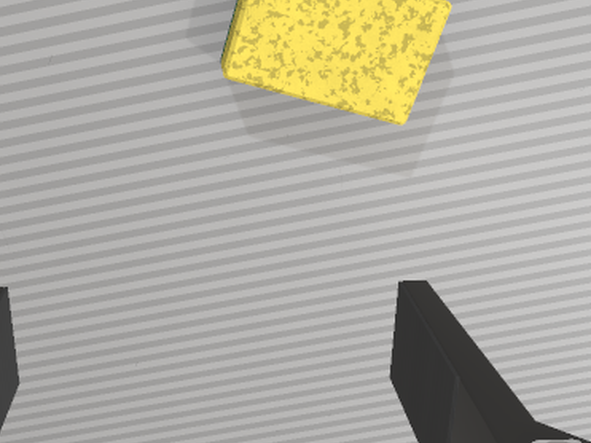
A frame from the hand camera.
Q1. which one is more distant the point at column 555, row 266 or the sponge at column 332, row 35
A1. point at column 555, row 266

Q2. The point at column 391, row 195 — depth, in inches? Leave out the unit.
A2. 15.9

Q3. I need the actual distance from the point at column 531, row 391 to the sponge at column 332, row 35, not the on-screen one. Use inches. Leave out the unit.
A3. 10.6

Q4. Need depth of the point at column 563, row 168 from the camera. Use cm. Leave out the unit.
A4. 41.0

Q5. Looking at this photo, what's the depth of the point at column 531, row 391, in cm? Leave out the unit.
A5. 47.2

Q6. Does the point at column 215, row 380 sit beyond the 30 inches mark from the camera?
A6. nope

